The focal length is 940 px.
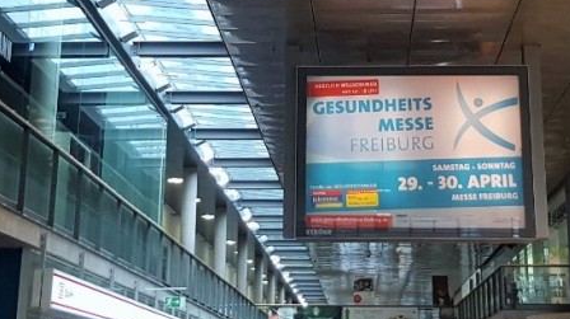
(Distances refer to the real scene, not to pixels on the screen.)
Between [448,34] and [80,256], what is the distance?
17.5 feet

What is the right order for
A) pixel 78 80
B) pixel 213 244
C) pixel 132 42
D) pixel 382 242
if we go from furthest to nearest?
pixel 213 244, pixel 132 42, pixel 78 80, pixel 382 242

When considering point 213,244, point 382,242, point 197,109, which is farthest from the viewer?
point 213,244

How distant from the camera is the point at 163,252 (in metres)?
18.0

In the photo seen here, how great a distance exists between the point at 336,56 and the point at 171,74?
624 centimetres

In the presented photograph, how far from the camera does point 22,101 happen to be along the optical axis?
10.3 meters

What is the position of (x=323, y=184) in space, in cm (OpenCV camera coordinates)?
(37, 24, 895)

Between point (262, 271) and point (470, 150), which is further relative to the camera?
point (262, 271)

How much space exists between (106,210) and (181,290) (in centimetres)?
537

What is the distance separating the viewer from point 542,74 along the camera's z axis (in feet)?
36.3

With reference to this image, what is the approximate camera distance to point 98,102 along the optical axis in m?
13.3

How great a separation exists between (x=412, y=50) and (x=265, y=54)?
1671mm

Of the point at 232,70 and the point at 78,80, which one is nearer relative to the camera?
the point at 78,80

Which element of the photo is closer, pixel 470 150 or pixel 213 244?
pixel 470 150

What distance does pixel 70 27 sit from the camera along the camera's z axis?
1196cm

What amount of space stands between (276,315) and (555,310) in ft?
57.2

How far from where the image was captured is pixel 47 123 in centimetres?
1116

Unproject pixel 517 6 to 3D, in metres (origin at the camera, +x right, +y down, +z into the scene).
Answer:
(2.30, -1.51, 9.31)

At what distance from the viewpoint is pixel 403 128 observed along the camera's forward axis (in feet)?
29.8

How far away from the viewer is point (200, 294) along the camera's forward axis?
23171 millimetres

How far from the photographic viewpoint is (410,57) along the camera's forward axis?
10885 mm

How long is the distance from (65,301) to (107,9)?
4.84m

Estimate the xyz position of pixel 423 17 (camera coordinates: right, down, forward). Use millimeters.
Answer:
(1424, -1470, 9690)
